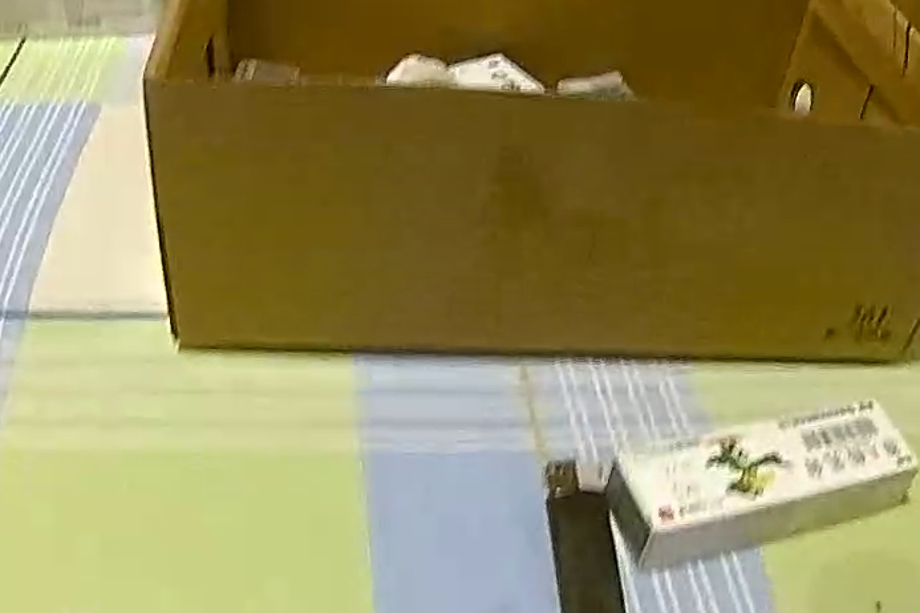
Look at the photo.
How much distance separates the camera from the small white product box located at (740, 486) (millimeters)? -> 352
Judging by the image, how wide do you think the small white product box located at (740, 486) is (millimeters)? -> 45
